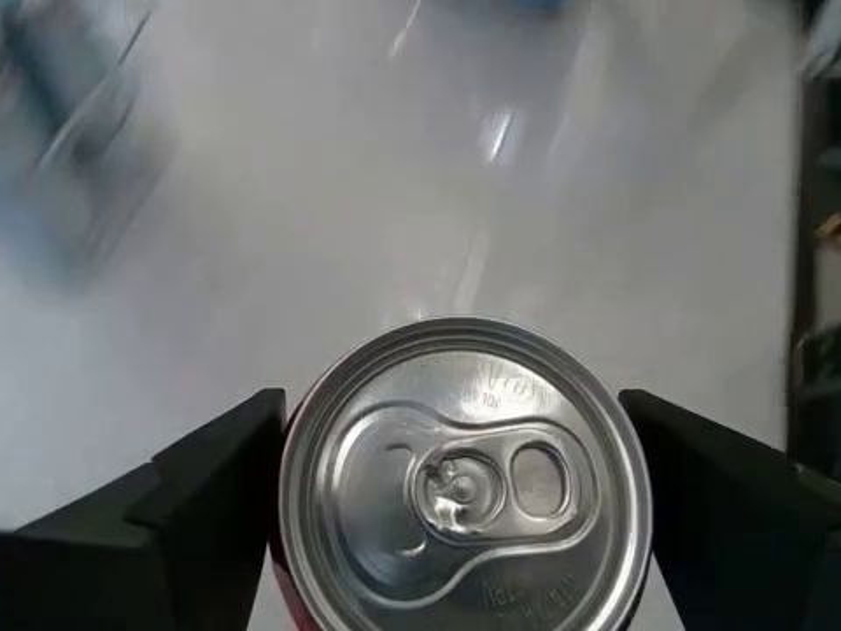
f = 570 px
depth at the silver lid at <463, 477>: 9 cm
